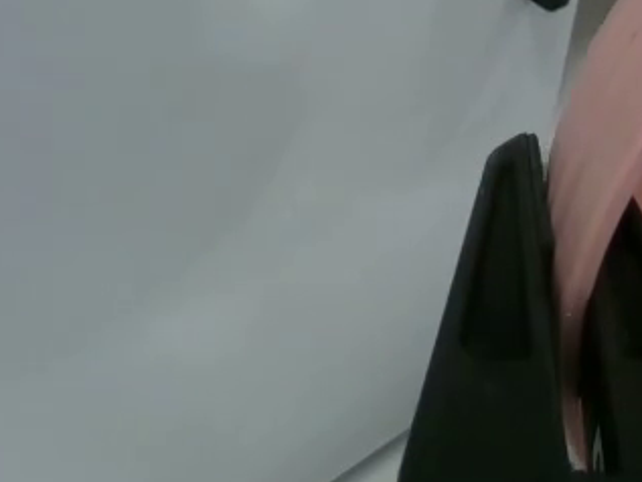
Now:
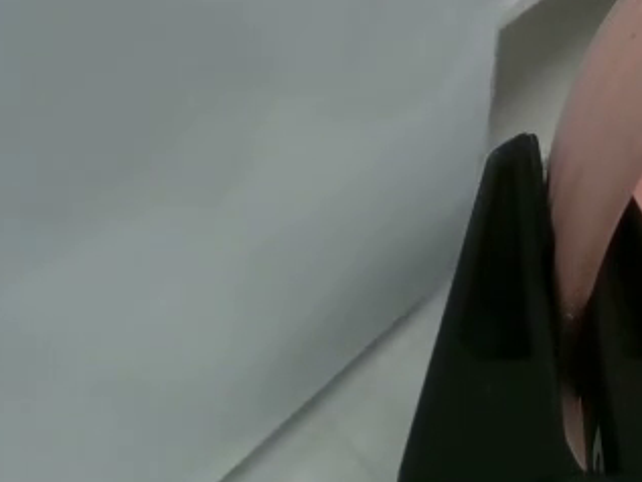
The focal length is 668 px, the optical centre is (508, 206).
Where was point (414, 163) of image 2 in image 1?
[448, 252]
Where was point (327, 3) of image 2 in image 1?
[402, 103]
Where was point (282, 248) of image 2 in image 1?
[329, 304]
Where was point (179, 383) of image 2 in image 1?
[218, 414]
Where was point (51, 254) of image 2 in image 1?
[166, 259]
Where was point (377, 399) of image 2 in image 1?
out of view
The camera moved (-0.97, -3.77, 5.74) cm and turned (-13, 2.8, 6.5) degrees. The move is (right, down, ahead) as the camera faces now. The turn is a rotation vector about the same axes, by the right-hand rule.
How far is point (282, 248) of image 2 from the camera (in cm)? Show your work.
Same point in image 1: (329, 304)
Lens distortion: small
Corrected for the turn = (329, 304) rotated by (13, -2.8, -6.5) degrees = (299, 174)
Shift in y = 174 - 248 = -74 px
Pixels from centre = 174 - 206 = -32 px
Depth = (focal length * move down - pixels from centre * move ahead) / shift = (668 * (-3.77) - (-32) * 5.74) / (-74) = (-2518.36 - (-183.68)) / (-74) = -2334.68 / (-74) = 31.5 cm
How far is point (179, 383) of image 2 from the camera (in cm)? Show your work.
Same point in image 1: (218, 414)
Lens distortion: small
Corrected for the turn = (218, 414) rotated by (13, -2.8, -6.5) degrees = (210, 291)
Shift in y = 291 - 383 = -92 px
Pixels from centre = 291 - 206 = 85 px
Depth = (focal length * move down - pixels from centre * move ahead) / shift = (668 * (-3.77) - 85 * 5.74) / (-92) = (-2518.36 - 487.9) / (-92) = -3006.26 / (-92) = 32.7 cm
